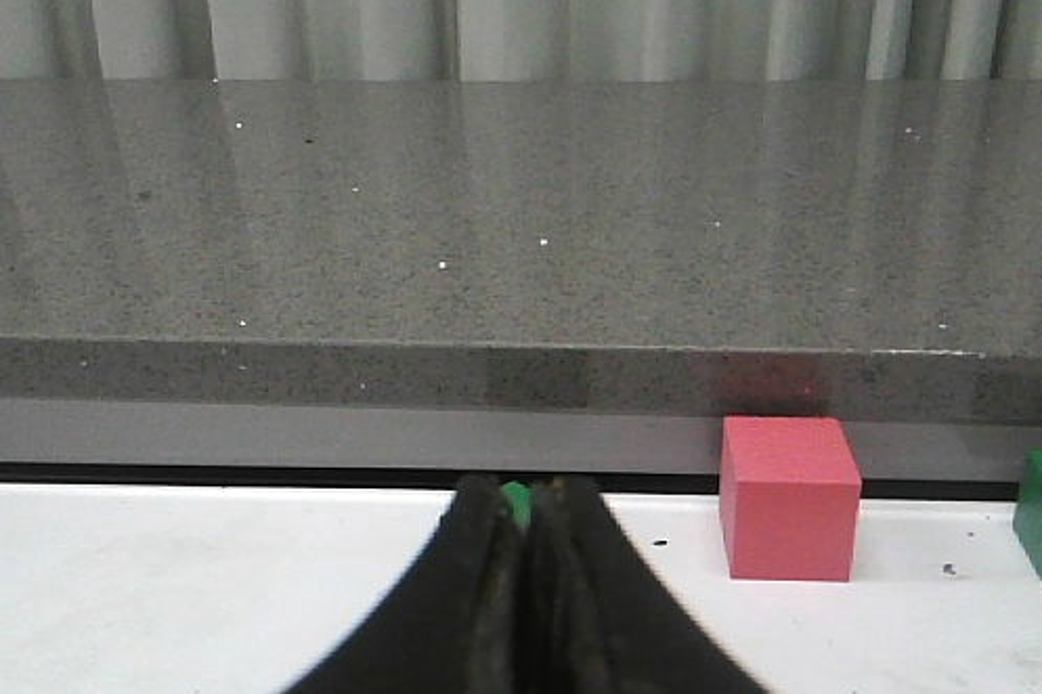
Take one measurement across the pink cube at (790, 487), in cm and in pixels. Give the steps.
Actual span ~ 8.2 cm
Endpoints: (790, 418), (790, 579)
Apparent span = 579 - 418 = 161 px
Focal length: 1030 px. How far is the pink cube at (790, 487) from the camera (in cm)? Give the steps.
Distance = focal length * actual span / apparent span = 1030 * 8.2 / 161 = 52.5 cm
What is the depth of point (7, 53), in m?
1.174
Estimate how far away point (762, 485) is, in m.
0.499
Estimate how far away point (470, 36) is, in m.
1.144
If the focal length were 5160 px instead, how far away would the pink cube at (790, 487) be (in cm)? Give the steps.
Distance = focal length * actual span / apparent span = 5160 * 8.2 / 161 = 262.8 cm
